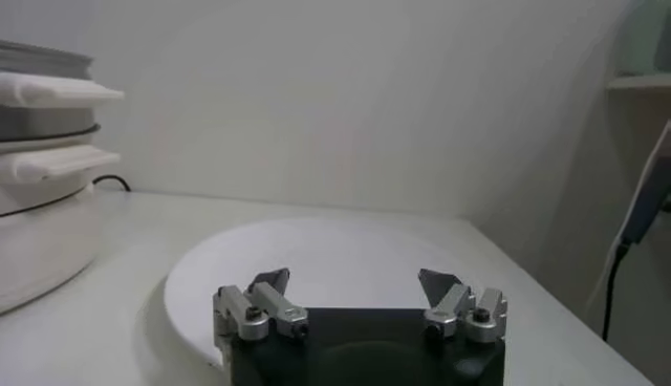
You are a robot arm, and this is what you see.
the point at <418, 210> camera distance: 66.6 cm
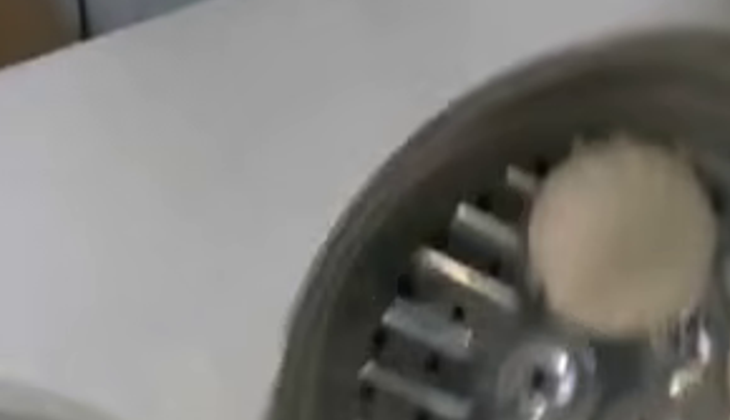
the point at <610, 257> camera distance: 31.1 cm
